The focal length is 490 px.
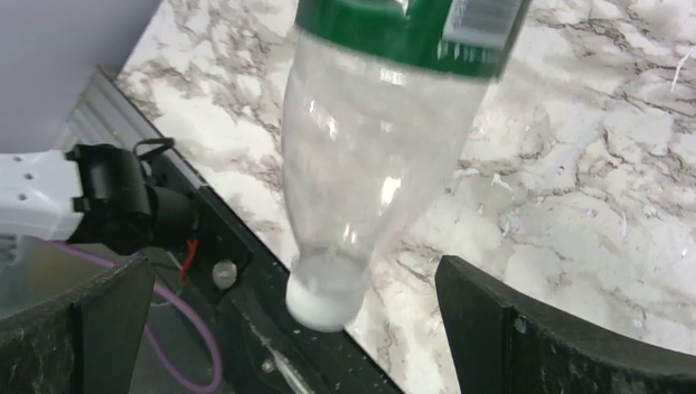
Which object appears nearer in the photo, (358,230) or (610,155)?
(358,230)

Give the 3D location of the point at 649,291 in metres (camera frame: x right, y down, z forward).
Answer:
(0.195, 0.062, 0.326)

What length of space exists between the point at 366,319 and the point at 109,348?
12.41 inches

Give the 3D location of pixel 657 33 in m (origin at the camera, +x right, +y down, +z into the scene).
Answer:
(0.213, -0.113, 0.351)

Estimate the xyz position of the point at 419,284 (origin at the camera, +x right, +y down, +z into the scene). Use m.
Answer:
(0.056, 0.071, 0.396)

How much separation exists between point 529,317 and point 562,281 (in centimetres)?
28.1

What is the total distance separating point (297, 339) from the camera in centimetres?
43.8

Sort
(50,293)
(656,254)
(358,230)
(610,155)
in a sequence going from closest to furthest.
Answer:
1. (358,230)
2. (656,254)
3. (610,155)
4. (50,293)

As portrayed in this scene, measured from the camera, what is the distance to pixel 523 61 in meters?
0.39

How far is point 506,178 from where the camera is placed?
380 millimetres

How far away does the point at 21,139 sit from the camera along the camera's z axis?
635 mm

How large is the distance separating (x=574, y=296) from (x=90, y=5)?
63.0cm

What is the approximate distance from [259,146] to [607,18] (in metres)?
0.32

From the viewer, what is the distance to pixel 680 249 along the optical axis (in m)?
0.32

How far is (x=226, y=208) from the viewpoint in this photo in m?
0.51

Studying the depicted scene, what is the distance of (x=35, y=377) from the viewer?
8.2 centimetres

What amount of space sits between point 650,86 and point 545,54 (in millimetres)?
75

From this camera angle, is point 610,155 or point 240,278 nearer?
point 610,155

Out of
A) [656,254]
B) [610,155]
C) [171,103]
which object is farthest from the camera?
[171,103]

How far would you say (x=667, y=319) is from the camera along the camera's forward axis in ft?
1.05

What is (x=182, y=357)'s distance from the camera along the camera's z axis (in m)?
0.49

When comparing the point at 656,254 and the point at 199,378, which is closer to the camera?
the point at 656,254

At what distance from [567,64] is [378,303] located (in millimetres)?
236
